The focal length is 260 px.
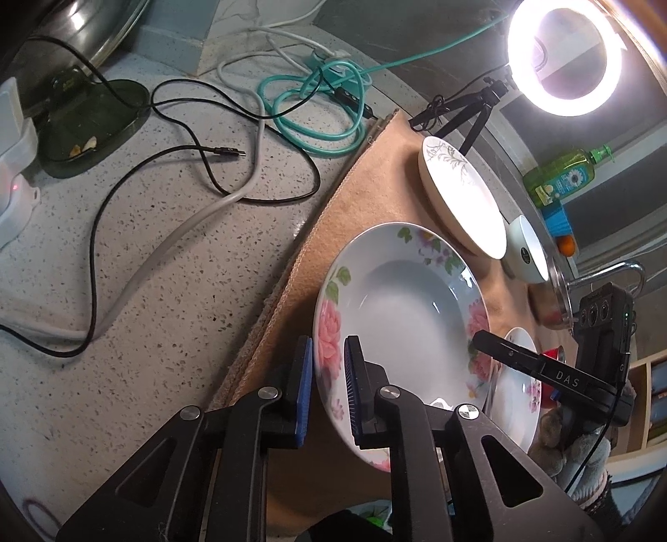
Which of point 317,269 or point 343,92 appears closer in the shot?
point 317,269

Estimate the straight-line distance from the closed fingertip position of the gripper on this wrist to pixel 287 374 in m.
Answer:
0.04

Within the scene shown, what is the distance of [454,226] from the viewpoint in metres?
0.24

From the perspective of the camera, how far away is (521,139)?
1.458 feet

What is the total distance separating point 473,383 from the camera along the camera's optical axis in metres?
0.18

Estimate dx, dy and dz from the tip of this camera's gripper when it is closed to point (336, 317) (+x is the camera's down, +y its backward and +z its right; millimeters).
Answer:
(-12, -14, 4)

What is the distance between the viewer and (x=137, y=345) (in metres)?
0.13

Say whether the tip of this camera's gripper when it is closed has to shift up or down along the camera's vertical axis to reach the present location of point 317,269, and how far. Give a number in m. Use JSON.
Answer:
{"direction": "up", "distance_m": 0.039}

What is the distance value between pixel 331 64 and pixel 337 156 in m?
0.12

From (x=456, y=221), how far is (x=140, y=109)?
1.113ft

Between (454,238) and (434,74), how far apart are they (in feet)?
1.17

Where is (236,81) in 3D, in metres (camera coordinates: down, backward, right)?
(-0.244, -0.236, -0.115)

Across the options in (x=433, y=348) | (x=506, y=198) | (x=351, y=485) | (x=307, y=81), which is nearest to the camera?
(x=351, y=485)

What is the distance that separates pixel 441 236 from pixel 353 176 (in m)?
0.12

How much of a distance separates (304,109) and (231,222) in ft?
0.64

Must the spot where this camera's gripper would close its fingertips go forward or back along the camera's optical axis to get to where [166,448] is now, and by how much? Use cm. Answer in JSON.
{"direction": "back", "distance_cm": 7.9}

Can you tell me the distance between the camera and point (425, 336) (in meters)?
0.19

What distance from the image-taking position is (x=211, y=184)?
0.19 m

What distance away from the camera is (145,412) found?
115 millimetres

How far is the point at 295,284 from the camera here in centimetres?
15.6

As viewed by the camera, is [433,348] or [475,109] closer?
[433,348]

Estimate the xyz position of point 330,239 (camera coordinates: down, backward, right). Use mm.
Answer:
(-27, -181, 1)

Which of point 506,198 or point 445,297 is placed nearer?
point 445,297

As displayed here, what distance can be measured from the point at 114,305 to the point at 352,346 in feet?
0.50

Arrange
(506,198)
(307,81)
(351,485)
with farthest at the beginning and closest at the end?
(506,198) > (307,81) > (351,485)

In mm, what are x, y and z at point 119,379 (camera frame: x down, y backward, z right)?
(66, -113, -135)

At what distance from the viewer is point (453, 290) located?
0.680 ft
